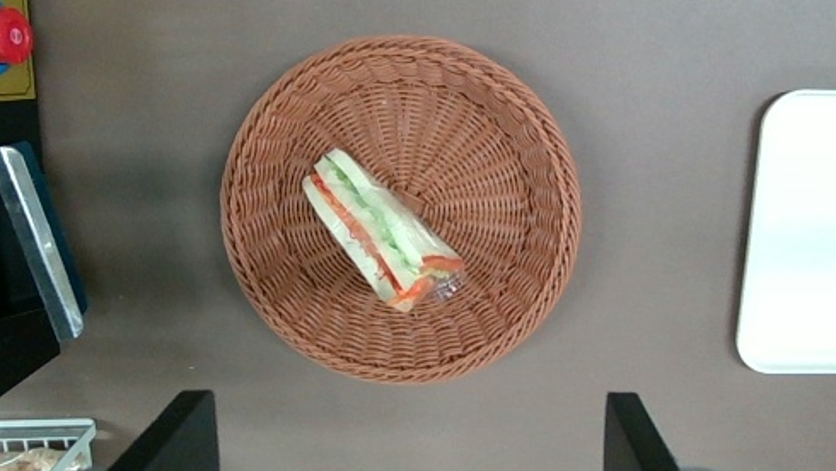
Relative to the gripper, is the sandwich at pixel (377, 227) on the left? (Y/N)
Y
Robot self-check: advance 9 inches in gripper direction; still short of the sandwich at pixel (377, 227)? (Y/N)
Y
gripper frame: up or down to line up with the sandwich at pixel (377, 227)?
down
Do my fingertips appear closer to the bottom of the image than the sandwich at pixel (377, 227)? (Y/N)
Y
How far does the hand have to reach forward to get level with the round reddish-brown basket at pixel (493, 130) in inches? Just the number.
16.3
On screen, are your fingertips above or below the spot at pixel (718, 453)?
above
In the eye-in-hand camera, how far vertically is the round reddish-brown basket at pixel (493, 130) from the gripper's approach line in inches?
1.4 up
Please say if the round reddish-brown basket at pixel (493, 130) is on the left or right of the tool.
right
